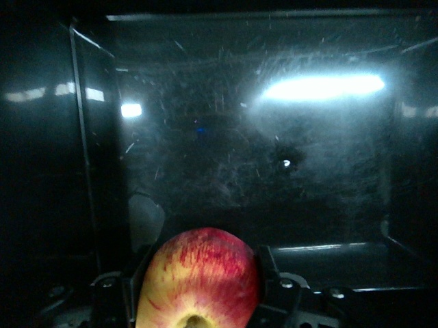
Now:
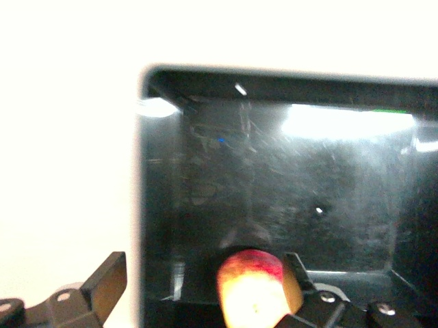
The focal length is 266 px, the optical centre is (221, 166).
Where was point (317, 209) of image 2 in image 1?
[283, 161]
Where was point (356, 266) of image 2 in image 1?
[342, 233]
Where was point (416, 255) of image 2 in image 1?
[418, 211]
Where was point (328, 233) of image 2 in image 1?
[301, 193]
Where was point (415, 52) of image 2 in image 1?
out of view
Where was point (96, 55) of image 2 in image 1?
out of view
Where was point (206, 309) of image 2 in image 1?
hidden
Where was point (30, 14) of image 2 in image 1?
out of view
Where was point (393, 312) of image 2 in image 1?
on the gripper
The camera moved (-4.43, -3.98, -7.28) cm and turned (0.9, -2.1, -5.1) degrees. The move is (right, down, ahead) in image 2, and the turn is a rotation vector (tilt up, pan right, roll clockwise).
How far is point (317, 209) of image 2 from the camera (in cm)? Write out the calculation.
Match in image 1: (283, 161)
Lens distortion: small
With the camera's turn undone = (283, 161) rotated by (-0.9, 2.1, 5.1) degrees = (293, 171)
Parallax in y = 171 - 209 = -38 px
Pixels from centre = 171 - 166 = 5 px
Depth = (focal length × move down - pixels from centre × move ahead) / parallax = (266 × (-3.98) - 5 × (-7.28)) / (-38) = (-1058.68 - (-36.4)) / (-38) = -1022.28 / (-38) = 26.9 cm
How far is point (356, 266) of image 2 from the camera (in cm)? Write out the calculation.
Match in image 1: (342, 233)
Lens distortion: small
With the camera's turn undone = (342, 233) rotated by (-0.9, 2.1, 5.1) degrees = (348, 250)
Parallax in y = 250 - 266 = -16 px
Pixels from centre = 250 - 166 = 84 px
Depth = (focal length × move down - pixels from centre × move ahead) / parallax = (266 × (-3.98) - 84 × (-7.28)) / (-16) = (-1058.68 - (-611.52)) / (-16) = -447.16 / (-16) = 27.9 cm
